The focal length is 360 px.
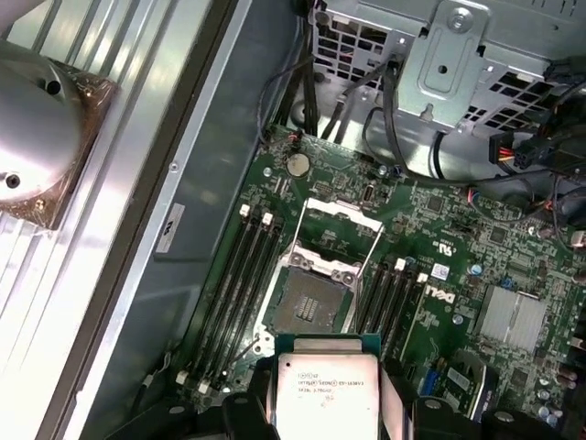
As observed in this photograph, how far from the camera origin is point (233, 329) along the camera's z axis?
0.311 meters

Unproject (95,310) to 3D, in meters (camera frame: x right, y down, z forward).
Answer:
(-0.091, 0.039, 0.167)

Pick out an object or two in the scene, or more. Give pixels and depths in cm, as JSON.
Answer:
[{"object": "motherboard", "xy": [458, 257], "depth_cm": 30.7}]

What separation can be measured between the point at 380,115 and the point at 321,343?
0.249 metres

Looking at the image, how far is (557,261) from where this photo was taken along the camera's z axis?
301 millimetres

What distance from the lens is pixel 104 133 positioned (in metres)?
0.361

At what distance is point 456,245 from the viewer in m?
0.308

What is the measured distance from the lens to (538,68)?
23.7 cm

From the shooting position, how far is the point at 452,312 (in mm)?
303

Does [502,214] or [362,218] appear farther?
[502,214]

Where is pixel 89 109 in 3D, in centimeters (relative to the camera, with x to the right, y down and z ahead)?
(-19.8, -11.5, 35.2)

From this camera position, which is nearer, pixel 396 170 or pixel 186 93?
pixel 186 93

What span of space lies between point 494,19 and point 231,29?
0.598 feet

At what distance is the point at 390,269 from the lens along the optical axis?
0.992ft

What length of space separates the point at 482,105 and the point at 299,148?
0.506 feet

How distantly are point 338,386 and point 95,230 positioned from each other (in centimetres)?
30.2

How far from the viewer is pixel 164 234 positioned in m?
0.205

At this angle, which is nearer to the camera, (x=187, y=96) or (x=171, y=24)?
(x=187, y=96)
